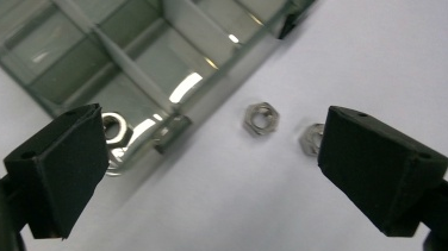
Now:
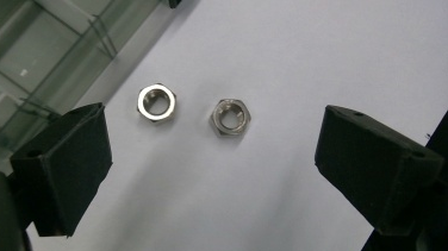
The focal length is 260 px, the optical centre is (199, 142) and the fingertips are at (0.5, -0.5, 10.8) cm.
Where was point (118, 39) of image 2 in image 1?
[236, 61]
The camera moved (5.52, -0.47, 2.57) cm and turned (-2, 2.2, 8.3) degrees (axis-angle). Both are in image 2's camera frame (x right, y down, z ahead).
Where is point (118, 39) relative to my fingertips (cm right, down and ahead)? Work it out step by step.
Match in image 1: (236, 61)
Lens distortion: small
Corrected for the turn = (236, 61) rotated by (2, -2.2, -8.3) degrees = (213, 47)
Shift in x = 213 - 118 = 95 px
Pixels from centre = 213 - 199 = 14 px
Depth = (focal length * move right - pixels from centre * move ahead) / shift = (260 * 5.52 - 14 * 2.57) / 95 = (1435.2 - 35.98) / 95 = 1399.22 / 95 = 14.7 cm
Right of the camera = (x - centre x) * depth / focal length = (118 - 199) * 14.7 / 260 = -4.6 cm
Down from the camera = (y - centre y) * depth / focal length = (39 - 142) * 14.7 / 260 = -5.8 cm
Offset = (right, down, depth) - fingertips = (-4.6, -5.8, 14.7) - (0.5, -0.5, 10.8) = (-5.1, -5.3, 3.9) cm
Between the fingers? no
